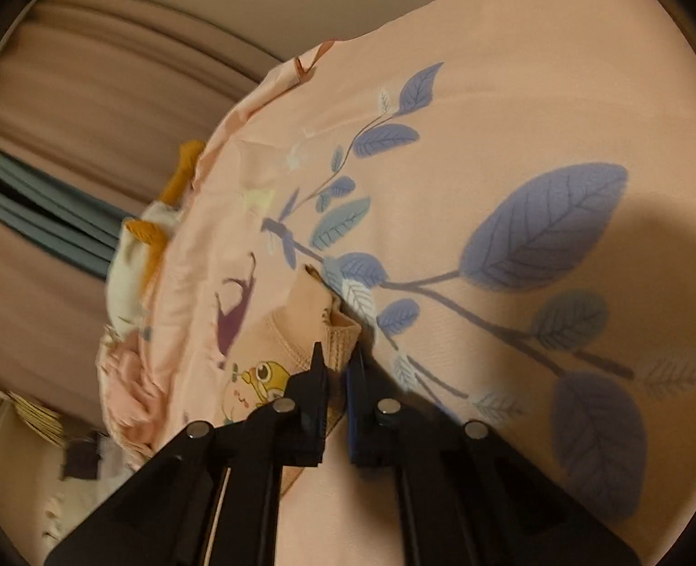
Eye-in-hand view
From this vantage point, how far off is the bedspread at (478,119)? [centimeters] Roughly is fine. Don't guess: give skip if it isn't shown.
10 cm or so.

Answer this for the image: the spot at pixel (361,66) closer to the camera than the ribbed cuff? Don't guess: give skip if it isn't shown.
nope

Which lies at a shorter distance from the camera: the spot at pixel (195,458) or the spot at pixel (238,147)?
It's the spot at pixel (195,458).

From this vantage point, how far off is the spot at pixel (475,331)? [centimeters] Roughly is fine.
Looks like 8 cm.

